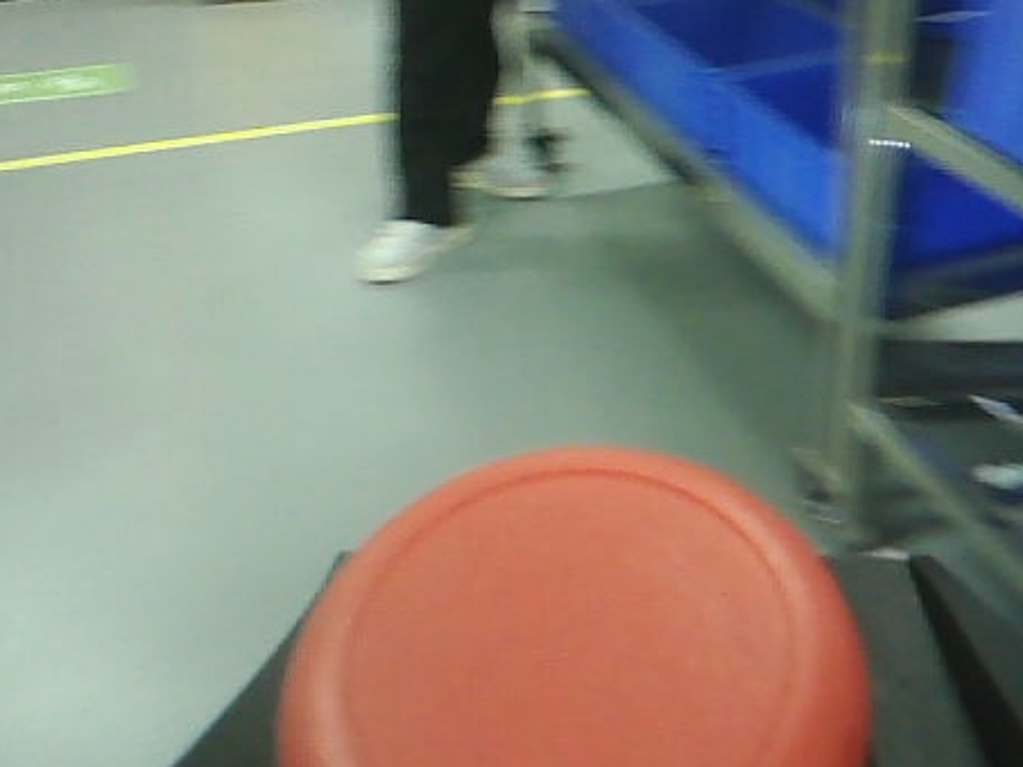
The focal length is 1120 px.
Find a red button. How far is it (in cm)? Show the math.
Pixel: (576, 682)
Edges: (286, 683), (865, 683)
Apparent size = 865 - 286 = 579 px
Physical size ≈ 4.0 cm
Depth = focal length · physical size / apparent size = 1120 · 4.0 / 579 = 7.7 cm
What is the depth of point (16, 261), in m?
2.27
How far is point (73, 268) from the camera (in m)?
2.24
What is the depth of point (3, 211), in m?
2.46
